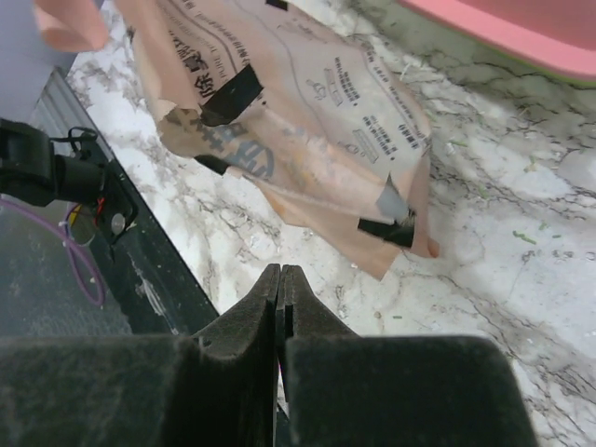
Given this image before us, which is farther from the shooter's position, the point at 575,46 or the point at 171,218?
the point at 171,218

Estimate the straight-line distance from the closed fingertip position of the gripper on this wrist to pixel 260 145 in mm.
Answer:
61

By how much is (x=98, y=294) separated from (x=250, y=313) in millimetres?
514

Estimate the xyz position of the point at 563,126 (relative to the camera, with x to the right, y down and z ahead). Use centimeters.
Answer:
(18.5, -6.9, 25.3)

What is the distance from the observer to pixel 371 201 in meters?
0.156

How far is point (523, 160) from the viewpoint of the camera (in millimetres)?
264

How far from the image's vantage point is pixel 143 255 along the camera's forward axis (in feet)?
1.569

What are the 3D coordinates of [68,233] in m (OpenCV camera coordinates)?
(-0.370, 0.013, 0.581)

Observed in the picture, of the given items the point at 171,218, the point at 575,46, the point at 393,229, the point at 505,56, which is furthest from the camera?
the point at 171,218

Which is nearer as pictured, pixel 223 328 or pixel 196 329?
pixel 223 328

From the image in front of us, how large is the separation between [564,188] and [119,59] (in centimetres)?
59.8

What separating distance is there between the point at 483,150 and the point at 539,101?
4.9 centimetres

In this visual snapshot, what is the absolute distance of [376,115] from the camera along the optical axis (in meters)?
0.216

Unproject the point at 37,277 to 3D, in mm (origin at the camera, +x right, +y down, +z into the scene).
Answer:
(-448, 90, 620)

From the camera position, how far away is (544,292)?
25.0 centimetres

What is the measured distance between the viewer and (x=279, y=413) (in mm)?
345

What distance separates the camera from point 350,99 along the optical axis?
8.34 inches

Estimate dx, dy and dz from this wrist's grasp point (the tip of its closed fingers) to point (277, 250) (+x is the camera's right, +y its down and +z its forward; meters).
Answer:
(-0.015, 0.008, 0.219)

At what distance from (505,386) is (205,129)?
158 mm

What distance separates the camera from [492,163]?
0.902 ft

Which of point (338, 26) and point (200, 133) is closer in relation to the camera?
point (200, 133)

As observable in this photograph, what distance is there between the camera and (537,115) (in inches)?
10.33

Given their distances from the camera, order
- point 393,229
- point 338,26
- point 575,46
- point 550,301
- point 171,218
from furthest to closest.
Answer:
point 171,218 → point 338,26 → point 550,301 → point 575,46 → point 393,229

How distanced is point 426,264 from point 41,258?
2.087 ft

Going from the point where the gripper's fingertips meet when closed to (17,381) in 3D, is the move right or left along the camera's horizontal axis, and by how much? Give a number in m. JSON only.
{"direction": "left", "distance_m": 0.018}

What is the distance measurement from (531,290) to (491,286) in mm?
25

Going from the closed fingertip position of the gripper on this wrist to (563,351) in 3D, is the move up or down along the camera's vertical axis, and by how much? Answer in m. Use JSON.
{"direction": "down", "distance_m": 0.066}
